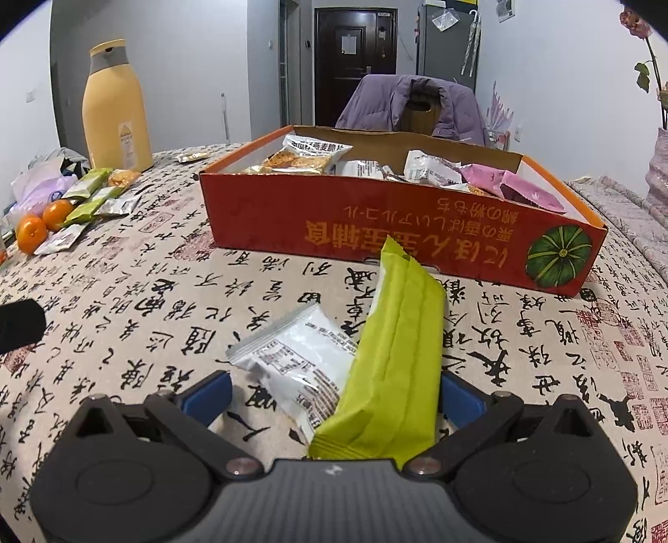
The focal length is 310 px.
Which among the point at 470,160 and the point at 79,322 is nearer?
the point at 79,322

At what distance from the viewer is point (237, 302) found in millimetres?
204

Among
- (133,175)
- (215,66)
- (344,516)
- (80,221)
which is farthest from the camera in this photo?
(215,66)

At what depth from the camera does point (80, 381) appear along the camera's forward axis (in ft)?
0.471

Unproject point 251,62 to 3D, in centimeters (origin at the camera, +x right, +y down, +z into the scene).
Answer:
(-72.6, -207.5, 203.5)

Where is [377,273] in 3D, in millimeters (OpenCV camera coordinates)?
(31, -21, 230)

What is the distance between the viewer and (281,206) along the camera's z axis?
21.7 centimetres

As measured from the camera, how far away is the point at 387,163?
0.387m

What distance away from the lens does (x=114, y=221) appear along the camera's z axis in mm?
324

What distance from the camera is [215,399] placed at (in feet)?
0.381

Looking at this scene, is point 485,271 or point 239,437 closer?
point 239,437

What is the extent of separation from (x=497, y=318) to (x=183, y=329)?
210 mm

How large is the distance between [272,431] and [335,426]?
0.146ft

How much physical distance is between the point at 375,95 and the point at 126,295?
1110 mm

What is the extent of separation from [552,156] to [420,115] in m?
0.702

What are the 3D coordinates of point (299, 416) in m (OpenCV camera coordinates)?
(-0.016, 0.053, 0.137)

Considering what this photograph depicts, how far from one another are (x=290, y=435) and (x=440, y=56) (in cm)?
314.5

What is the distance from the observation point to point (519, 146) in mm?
1405

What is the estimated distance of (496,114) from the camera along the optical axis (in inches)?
68.00

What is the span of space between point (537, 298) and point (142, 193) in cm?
52.2

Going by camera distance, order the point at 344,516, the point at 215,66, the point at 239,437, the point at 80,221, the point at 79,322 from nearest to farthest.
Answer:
1. the point at 344,516
2. the point at 239,437
3. the point at 79,322
4. the point at 80,221
5. the point at 215,66

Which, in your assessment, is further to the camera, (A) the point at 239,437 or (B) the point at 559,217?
(B) the point at 559,217

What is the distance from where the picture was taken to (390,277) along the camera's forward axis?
0.173m
